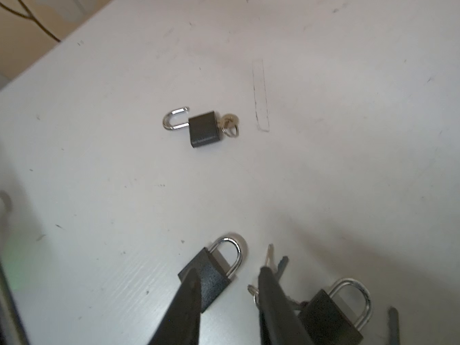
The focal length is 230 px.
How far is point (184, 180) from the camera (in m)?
0.219
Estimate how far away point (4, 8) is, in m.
0.347
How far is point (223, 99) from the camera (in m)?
0.250
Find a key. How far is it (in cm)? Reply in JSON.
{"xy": [393, 343], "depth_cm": 14.5}
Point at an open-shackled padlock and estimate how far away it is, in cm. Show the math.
Location: (206, 128)
Edges: (197, 146), (202, 114)
Size in pixels = sqrt((202 - 197)^2 + (146 - 114)^2) = 32 px
True size ≈ 3.3 cm
Distance = focal length * true size / size in pixels = 230 * 3.3 / 32 = 23.7 cm
